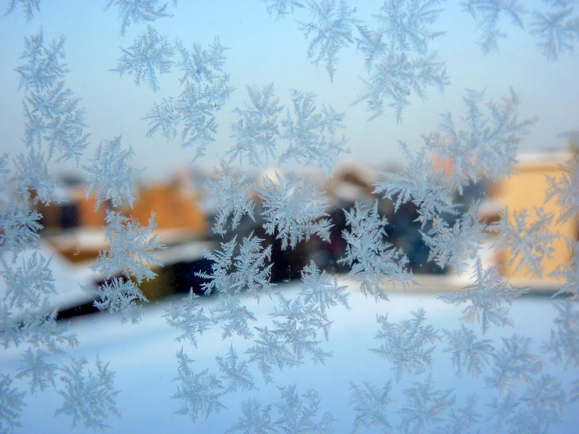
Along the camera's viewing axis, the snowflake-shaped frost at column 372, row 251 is 4 in out.
